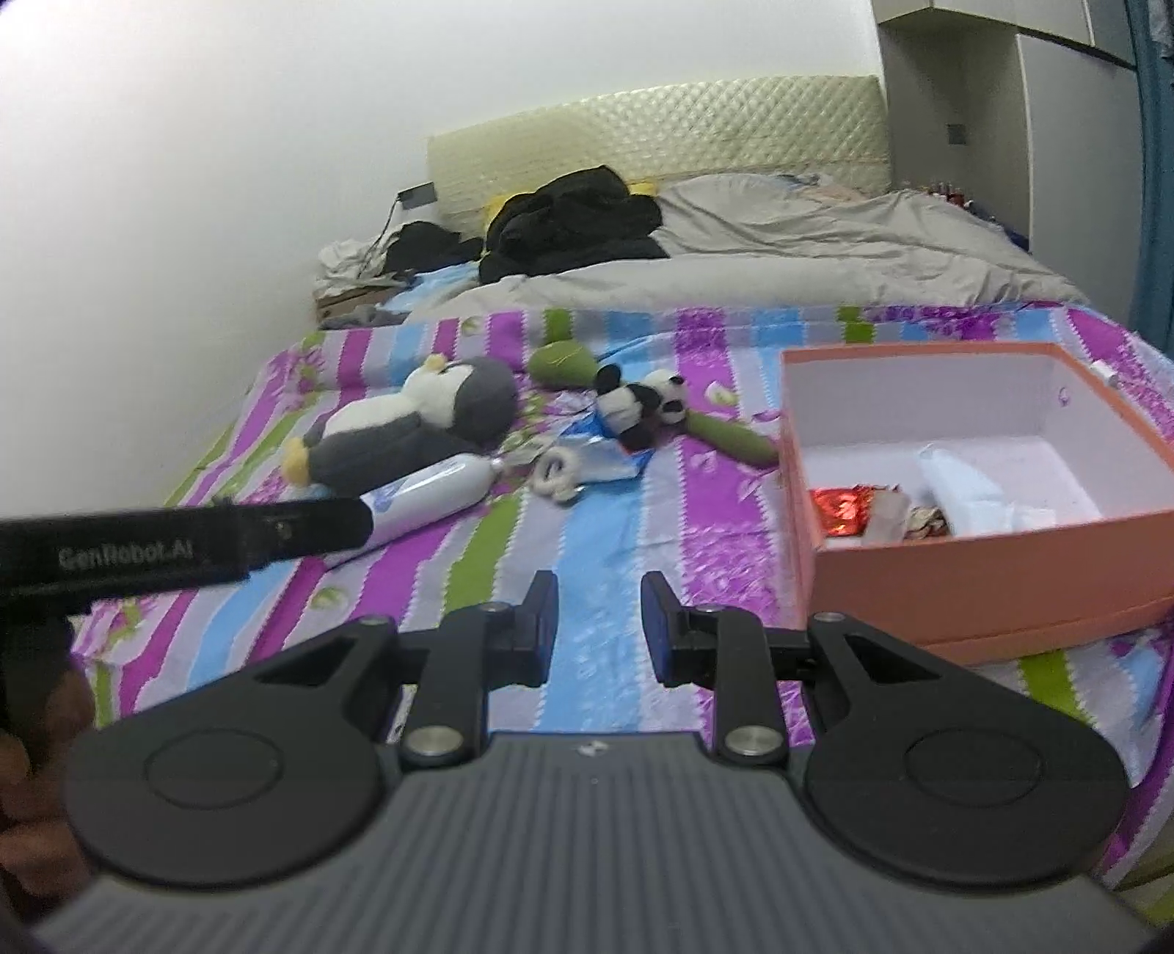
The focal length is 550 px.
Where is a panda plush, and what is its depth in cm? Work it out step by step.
Pixel: (625, 409)
Opposite edges: (596, 392), (656, 429)
Size in pixels = sqrt((656 - 596)**2 + (429 - 392)**2) = 70 px
Physical size ~ 8.1 cm
Depth = focal length * physical size / size in pixels = 550 * 8.1 / 70 = 63.6 cm
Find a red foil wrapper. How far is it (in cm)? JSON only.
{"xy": [841, 508], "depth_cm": 44.8}
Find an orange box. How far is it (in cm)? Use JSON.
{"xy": [1021, 412], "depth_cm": 47.1}
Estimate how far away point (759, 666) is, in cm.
8.1
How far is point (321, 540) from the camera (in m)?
0.154
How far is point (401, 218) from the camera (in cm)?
205.3
